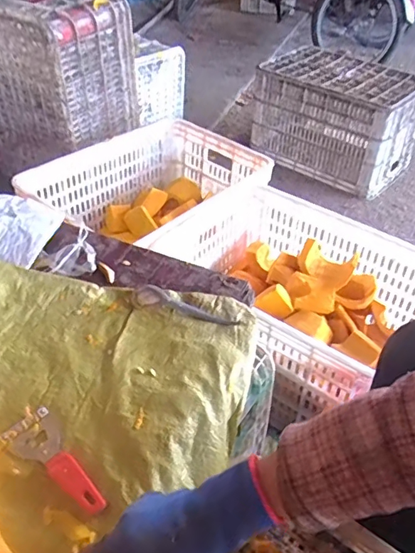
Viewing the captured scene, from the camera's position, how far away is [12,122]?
1494mm

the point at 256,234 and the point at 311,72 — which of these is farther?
the point at 311,72

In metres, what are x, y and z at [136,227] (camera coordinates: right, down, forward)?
(-0.192, -0.128, 1.354)

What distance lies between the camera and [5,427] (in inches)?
22.33

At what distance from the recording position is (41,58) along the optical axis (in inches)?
50.12

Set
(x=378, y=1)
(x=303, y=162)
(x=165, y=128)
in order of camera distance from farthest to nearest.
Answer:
(x=378, y=1) → (x=303, y=162) → (x=165, y=128)

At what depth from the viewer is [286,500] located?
38.3cm

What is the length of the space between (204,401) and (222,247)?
65.6cm

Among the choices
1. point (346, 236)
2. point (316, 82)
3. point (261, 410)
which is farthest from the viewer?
point (316, 82)

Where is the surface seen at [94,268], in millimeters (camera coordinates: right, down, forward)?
(-176, -11, 780)

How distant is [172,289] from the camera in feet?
2.508

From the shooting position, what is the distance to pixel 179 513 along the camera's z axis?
389 millimetres

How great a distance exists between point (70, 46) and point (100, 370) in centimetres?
94.1

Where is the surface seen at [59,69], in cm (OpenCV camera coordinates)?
(-35.8, -49.6, 126.3)

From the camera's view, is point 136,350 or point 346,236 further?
point 346,236

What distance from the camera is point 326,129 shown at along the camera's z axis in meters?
1.721

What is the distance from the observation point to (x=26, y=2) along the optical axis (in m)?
1.294

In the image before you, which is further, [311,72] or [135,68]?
[311,72]

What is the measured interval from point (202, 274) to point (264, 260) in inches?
16.79

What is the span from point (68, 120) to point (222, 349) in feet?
3.070

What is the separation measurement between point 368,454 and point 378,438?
0.048 feet

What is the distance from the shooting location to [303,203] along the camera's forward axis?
1.118 meters
